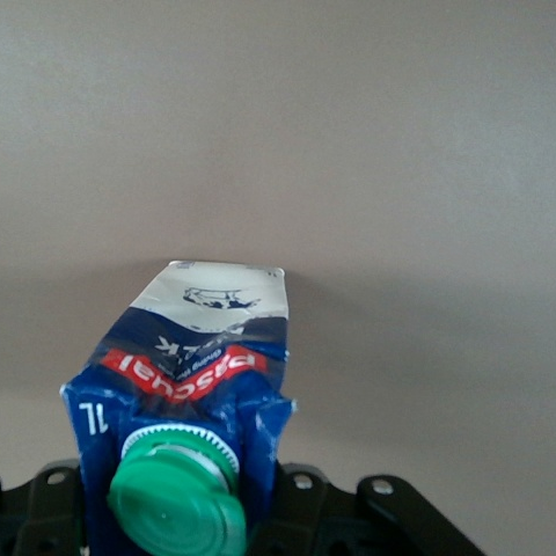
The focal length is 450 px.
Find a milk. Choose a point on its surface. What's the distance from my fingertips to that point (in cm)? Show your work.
Where the fingertips would meet: at (190, 443), depth ≈ 16.4 cm
Milk: at (194, 360), depth ≈ 14.4 cm
Forward = object depth - fingertip depth = 14.4 - 16.4 = -2.0 cm
Right of the fingertips ≈ 0.3 cm
Down from the fingertips ≈ -3.4 cm
Distance = √(forward² + right² + down²) = √((-2.0)² + 0.3² + (-3.4)²) = 4.0 cm
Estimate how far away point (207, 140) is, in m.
0.295
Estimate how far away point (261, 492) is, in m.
0.110
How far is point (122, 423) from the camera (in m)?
0.117
